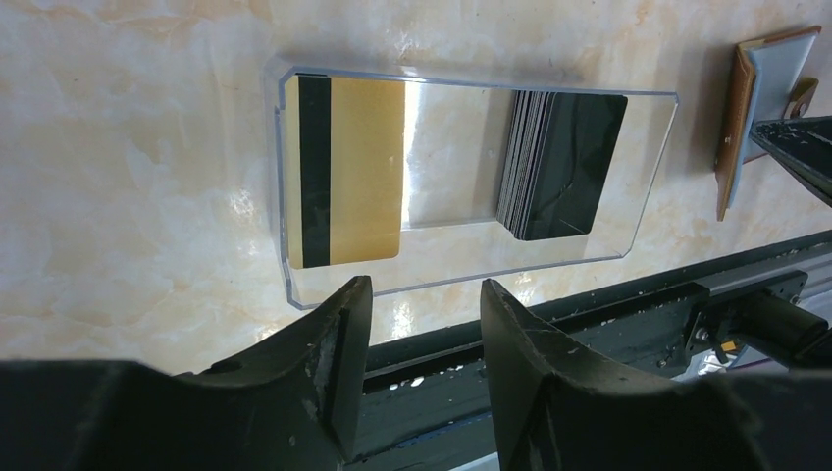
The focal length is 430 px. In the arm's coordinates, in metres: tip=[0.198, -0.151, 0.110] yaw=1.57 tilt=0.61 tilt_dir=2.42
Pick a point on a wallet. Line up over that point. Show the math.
Wallet: pixel (769, 93)
Going straight down, the gripper lands at: (366, 225)
Gap right in the picture ≈ 0.355 m
Gap up in the picture ≈ 0.046 m
Picture right, in the arm's axes = (cos(yaw), sin(yaw)) = (cos(1.57), sin(1.57)) = (0.001, 1.000)
Picture up, in the arm's axes = (-sin(yaw), cos(yaw)) = (-1.000, 0.001)
Move = gap right × picture right + gap up × picture up = 0.355 × (0.001, 1.000) + 0.046 × (-1.000, 0.001) = (-0.046, 0.355) m
New position = tip + move = (0.198, -0.151) + (-0.046, 0.355) = (0.152, 0.204) m
Distance to move = √((-0.046)² + 0.355²) = 0.358 m
Lined up before moving (within 0.02 m)? 0.358 ≥ 0.02, so no
